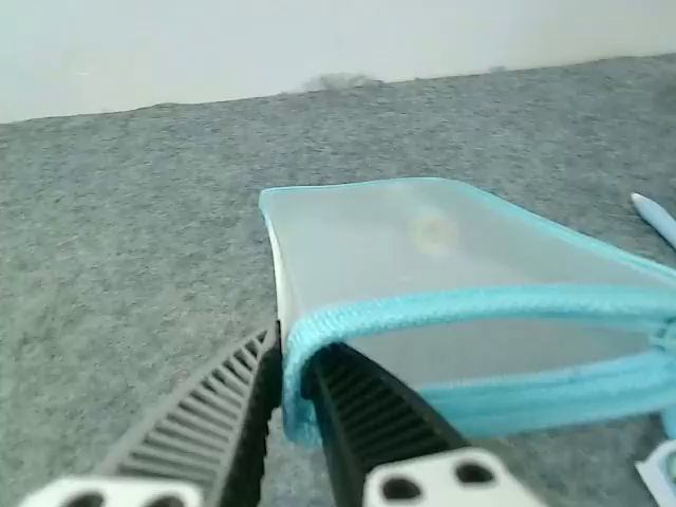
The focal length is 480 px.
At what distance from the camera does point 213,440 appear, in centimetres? 8.5 centimetres
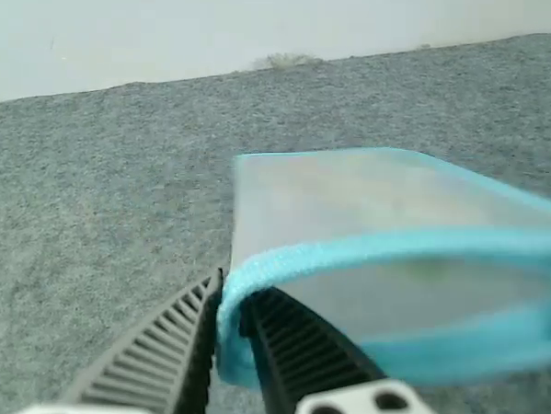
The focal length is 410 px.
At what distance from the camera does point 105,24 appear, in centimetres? 39.5 centimetres
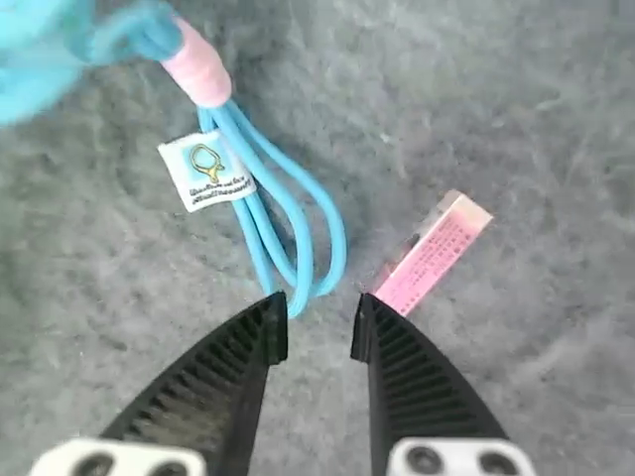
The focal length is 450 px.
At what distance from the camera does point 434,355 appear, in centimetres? 10.6 centimetres
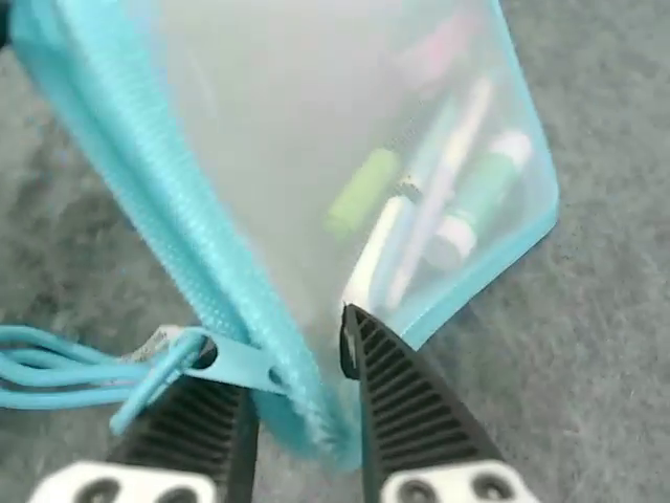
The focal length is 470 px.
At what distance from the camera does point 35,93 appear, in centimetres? 19.6 centimetres
